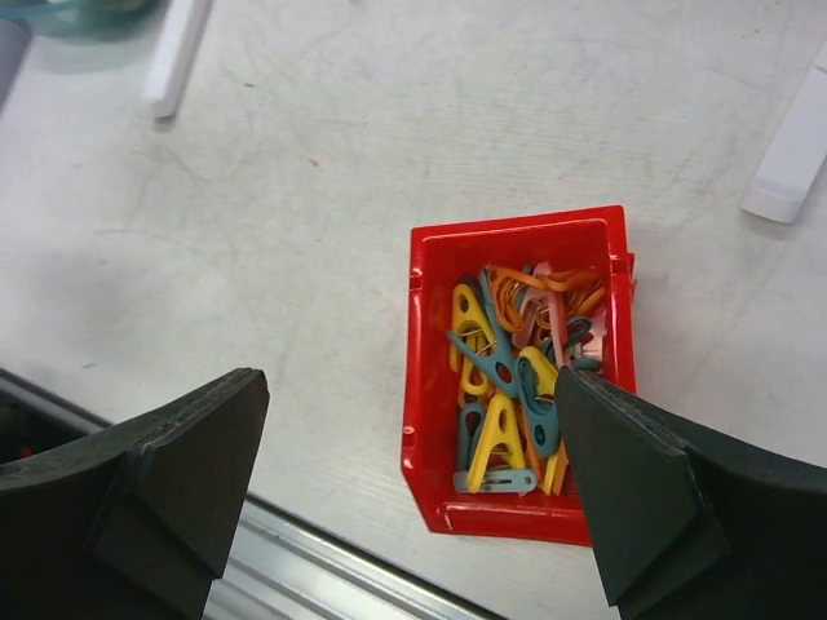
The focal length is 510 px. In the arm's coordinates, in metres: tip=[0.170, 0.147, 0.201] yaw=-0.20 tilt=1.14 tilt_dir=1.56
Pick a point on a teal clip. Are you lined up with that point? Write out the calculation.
Teal clip: pixel (540, 412)
Where the gripper would land if it went straight down: (506, 401)
Gap right in the picture ≈ 0.019 m
Gap up in the picture ≈ -0.007 m
Picture right, in the arm's axes = (cos(yaw), sin(yaw)) = (cos(-0.20), sin(-0.20)) = (0.980, -0.199)
Picture up, in the arm's axes = (-sin(yaw), cos(yaw)) = (0.199, 0.980)
Move = gap right * picture right + gap up * picture up = 0.019 * (0.980, -0.199) + (-0.007) * (0.199, 0.980) = (0.017, -0.011) m
Goal = tip + move = (0.170, 0.147) + (0.017, -0.011) = (0.187, 0.136) m
Distance to move = sqrt(0.017^2 + (-0.011)^2) = 0.02025 m
Lined up (within 0.02 m)? 0.02025 >= 0.02, so no
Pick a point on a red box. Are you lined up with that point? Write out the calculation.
Red box: pixel (587, 238)
Where the gripper would land if it went straight down: (506, 401)
Gap right in the picture ≈ 0.052 m
Gap up in the picture ≈ 0.086 m
Picture right, in the arm's axes = (cos(yaw), sin(yaw)) = (cos(-0.20), sin(-0.20)) = (0.980, -0.199)
Picture up, in the arm's axes = (-sin(yaw), cos(yaw)) = (0.199, 0.980)
Move = gap right * picture right + gap up * picture up = 0.052 * (0.980, -0.199) + 0.086 * (0.199, 0.980) = (0.068, 0.074) m
Goal = tip + move = (0.170, 0.147) + (0.068, 0.074) = (0.238, 0.221) m
Distance to move = sqrt(0.068^2 + 0.074^2) = 0.100 m
Lined up (within 0.02 m)? 0.100 >= 0.02, so no
